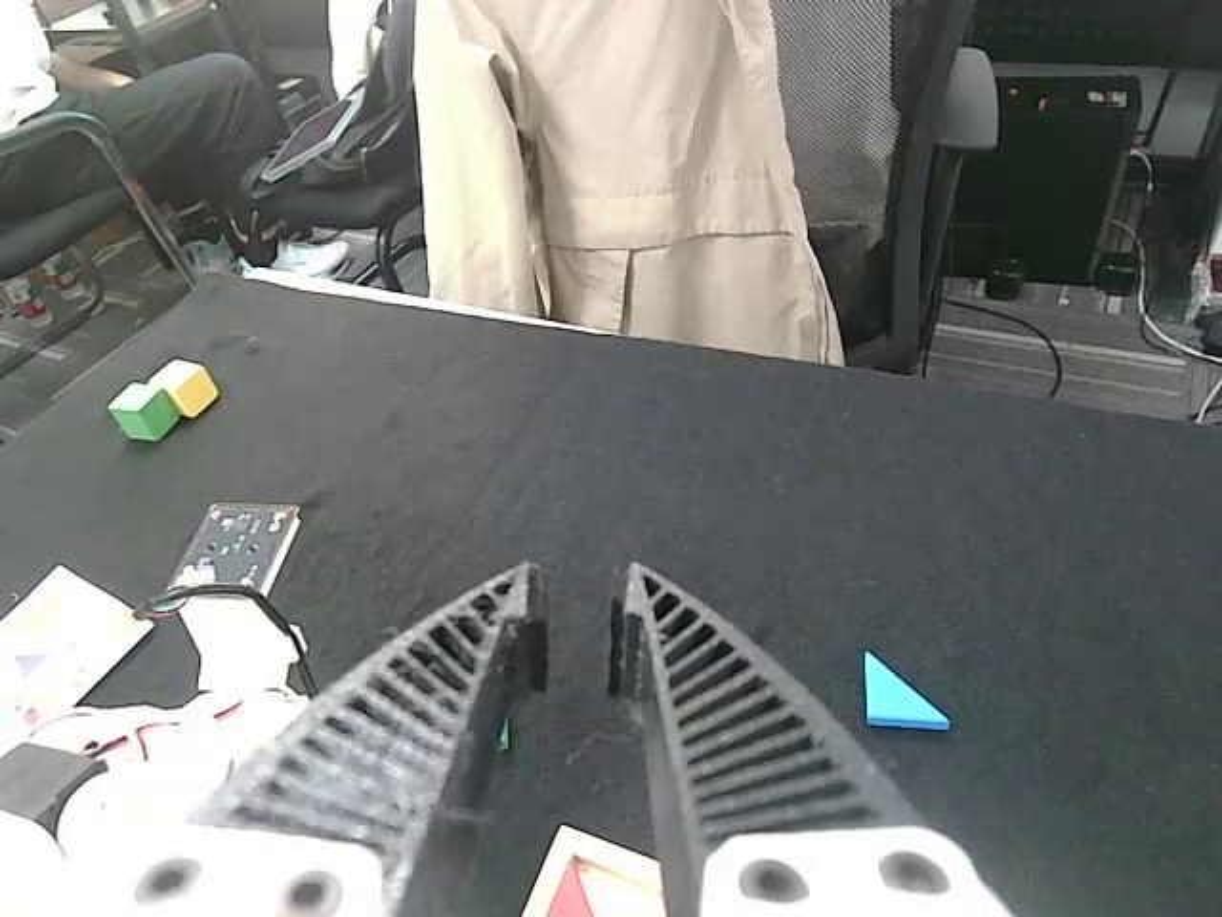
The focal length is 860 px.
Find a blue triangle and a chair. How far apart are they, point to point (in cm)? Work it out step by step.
Blue triangle: pixel (898, 698), depth ≈ 39.4 cm
Chair: pixel (869, 155), depth ≈ 72.8 cm
Gap in the image plane ≈ 36.8 cm
Depth gap = 72.8 - 39.4 = 33.4 cm
Straight-line distance = √(gap in the image plane² + depth gap²) = √(36.8² + 33.4²) = 49.7 cm
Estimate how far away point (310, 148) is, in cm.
132.7
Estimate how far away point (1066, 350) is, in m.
1.288
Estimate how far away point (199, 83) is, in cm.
152.4
